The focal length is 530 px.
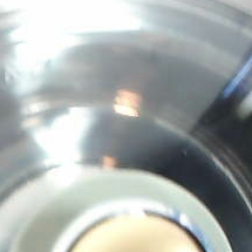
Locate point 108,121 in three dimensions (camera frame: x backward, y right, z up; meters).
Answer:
(-0.267, -0.009, 0.002)

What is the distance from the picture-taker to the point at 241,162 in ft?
0.874

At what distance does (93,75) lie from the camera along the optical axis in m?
0.243

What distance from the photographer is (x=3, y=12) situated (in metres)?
0.206

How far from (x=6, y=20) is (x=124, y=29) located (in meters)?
0.049

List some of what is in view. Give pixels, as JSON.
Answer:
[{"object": "clear glass lid", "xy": [68, 212]}]

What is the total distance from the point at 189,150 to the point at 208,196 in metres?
0.026

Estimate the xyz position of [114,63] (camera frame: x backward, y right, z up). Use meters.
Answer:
(-0.240, -0.005, 0.027)

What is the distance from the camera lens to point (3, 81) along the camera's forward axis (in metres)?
0.226

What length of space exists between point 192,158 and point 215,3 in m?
0.085

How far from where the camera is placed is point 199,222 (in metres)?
0.155

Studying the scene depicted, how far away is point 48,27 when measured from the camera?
0.216 meters

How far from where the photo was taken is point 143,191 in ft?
0.530

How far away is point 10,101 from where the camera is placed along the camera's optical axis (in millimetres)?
235
